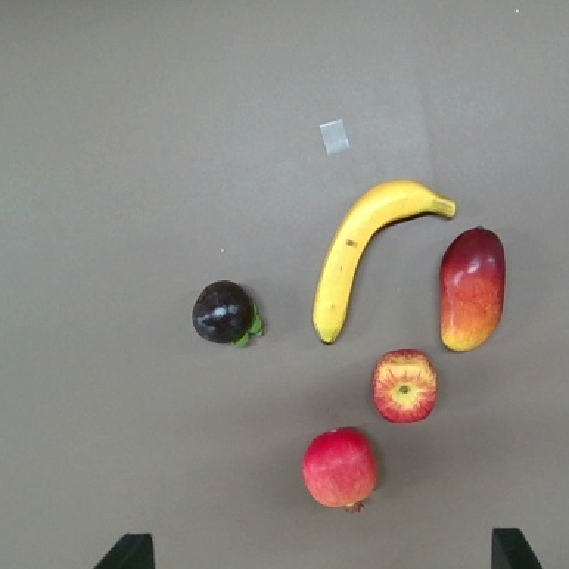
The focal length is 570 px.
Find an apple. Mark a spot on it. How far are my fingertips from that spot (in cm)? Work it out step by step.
Where the fingertips would meet: at (326, 543), depth ≈ 16.4 cm
Apple: at (403, 385), depth ≈ 55.0 cm
Forward = object depth − fingertip depth = 55.0 − 16.4 = 38.6 cm
Right of the fingertips ≈ 4.9 cm
Down from the fingertips ≈ -0.7 cm
Straight-line distance = √(forward² + right² + down²) = √(38.6² + 4.9² + (-0.7)²) = 38.9 cm
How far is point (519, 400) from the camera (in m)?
0.612
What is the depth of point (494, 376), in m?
0.608
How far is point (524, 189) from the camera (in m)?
0.581
